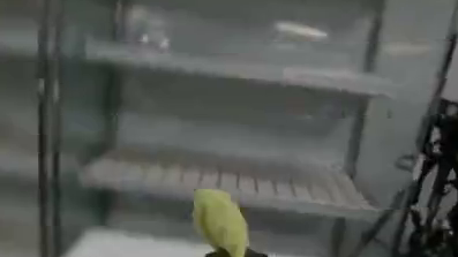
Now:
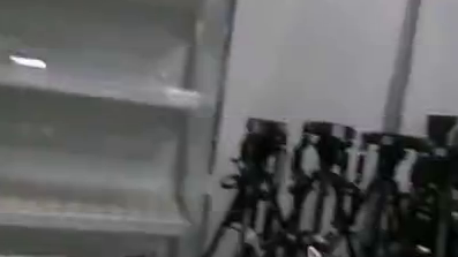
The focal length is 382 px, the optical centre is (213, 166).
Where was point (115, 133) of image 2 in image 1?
[293, 109]
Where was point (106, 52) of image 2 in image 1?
[287, 28]
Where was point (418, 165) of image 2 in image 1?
out of view
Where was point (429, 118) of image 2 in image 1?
out of view
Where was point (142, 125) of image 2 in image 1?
[319, 102]
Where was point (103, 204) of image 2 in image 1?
[290, 183]
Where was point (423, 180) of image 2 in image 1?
out of view
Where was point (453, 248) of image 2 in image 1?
out of view
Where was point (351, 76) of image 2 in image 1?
out of view
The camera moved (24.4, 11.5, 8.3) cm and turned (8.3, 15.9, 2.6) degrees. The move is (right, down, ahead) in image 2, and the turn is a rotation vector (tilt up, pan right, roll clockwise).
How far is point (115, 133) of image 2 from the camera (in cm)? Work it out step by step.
Same point in image 1: (293, 109)
Lens distortion: small
With the camera's turn undone = (293, 109) rotated by (-8.3, -15.9, -2.6) degrees = (184, 165)
Parallax in x = 184 - 115 = 69 px
Pixels from centre = 184 - 213 = -29 px
Depth = (focal length * move right - pixels from centre * move ahead) / parallax = (382 * 24.4 - (-29) * 8.3) / 69 = (9320.8 - (-240.7)) / 69 = 9561.5 / 69 = 138.6 cm
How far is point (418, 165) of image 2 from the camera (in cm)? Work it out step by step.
Same point in image 1: out of view, so can't triangulate
Depth by eye: about 165.0 cm
